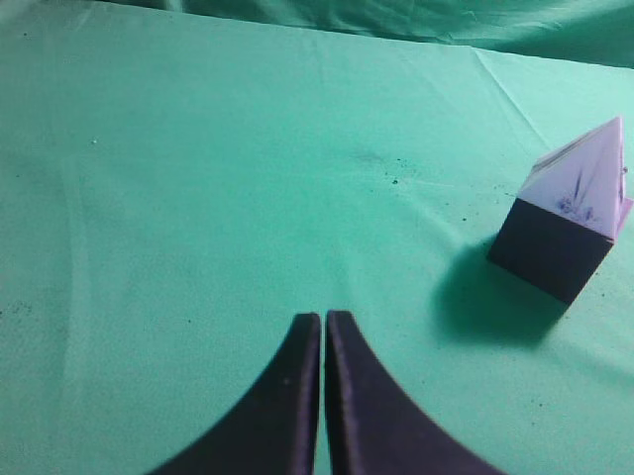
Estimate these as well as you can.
Query: Determine whether the cube is located at a distance greater than 20 centimeters from the camera. Yes or no?
Result: yes
Query: Estimate how far from the lens the surface at [405, 135] is. Round it.
Result: ~48 centimeters
Query: What's the distance to the surface at [56, 427] from the camera position? Round it.
Result: ~23 centimeters
